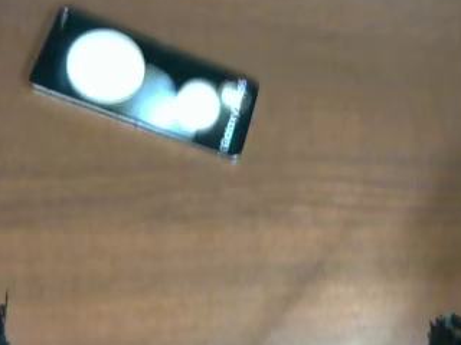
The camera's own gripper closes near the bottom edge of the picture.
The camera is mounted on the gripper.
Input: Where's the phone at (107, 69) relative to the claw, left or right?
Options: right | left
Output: left
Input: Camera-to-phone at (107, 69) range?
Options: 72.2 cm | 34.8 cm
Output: 34.8 cm
